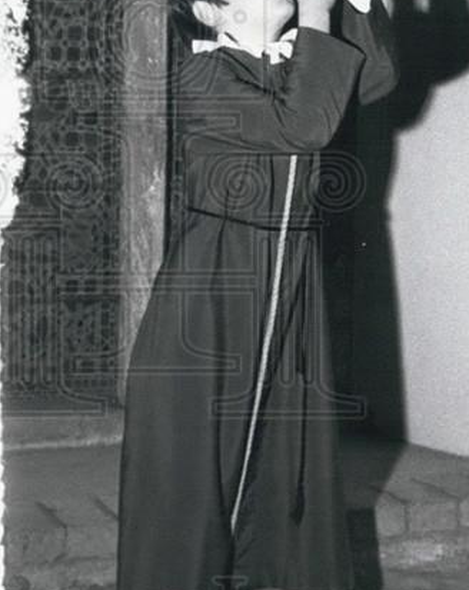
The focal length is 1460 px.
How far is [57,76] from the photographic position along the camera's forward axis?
4.39 meters

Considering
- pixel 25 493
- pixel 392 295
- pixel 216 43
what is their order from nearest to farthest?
pixel 216 43
pixel 25 493
pixel 392 295

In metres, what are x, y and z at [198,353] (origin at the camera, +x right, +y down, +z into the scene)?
(-0.08, 0.12, 3.06)

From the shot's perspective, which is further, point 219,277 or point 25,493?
point 25,493

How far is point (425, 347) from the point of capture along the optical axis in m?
4.51

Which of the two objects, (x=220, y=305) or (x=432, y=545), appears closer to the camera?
(x=220, y=305)

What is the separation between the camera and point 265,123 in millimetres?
2920

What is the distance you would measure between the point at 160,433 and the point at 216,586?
0.35 metres

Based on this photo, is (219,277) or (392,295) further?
(392,295)

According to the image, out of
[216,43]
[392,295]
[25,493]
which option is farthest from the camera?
[392,295]

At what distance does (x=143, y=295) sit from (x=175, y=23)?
0.86 m

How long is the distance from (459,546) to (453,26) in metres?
1.50

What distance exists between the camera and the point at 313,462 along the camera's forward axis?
3.18 meters

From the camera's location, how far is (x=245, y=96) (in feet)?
9.68

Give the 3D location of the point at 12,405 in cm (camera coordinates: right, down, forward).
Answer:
(-68, 33, 447)

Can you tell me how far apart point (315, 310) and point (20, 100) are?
73.1 inches

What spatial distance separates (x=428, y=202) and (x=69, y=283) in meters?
1.12

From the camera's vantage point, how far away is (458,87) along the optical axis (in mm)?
4321

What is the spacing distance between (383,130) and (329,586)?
179 cm

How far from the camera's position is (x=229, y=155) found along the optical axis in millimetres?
3069

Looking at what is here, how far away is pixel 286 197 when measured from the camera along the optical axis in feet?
10.2

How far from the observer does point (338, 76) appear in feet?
9.51

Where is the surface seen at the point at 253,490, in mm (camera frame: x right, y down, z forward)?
(41, 424, 3232)
